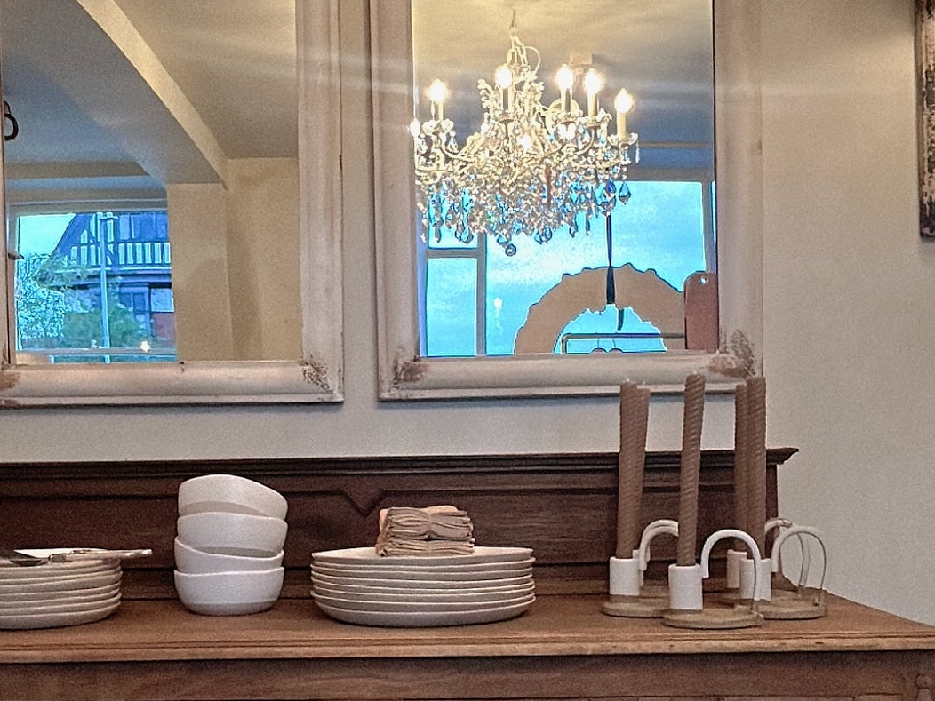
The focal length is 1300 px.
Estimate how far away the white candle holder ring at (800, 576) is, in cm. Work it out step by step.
Edges: (797, 523), (794, 619)
True span ≈ 14.1 cm
Span in the image = √((797 − 794)² + (619 − 523)²) = 96 px
Distance = focal length × true span ÷ span in the image = 1300 × 14.1 ÷ 96 = 190.9 cm
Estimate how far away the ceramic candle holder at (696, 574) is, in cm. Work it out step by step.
Edges: (669, 572), (762, 572)
True span ≈ 12.2 cm
Span in the image = 762 − 669 = 93 px
Distance = focal length × true span ÷ span in the image = 1300 × 12.2 ÷ 93 = 170.5 cm
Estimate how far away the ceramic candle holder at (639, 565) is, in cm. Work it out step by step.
Edges: (661, 519), (647, 617)
True span ≈ 13.8 cm
Span in the image = √((661 − 647)² + (617 − 519)²) = 99 px
Distance = focal length × true span ÷ span in the image = 1300 × 13.8 ÷ 99 = 181.2 cm
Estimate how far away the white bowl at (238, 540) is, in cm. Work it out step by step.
Edges: (178, 541), (286, 532)
True span ≈ 15.5 cm
Span in the image = √((286 − 178)² + (541 − 532)²) = 108 px
Distance = focal length × true span ÷ span in the image = 1300 × 15.5 ÷ 108 = 186.6 cm
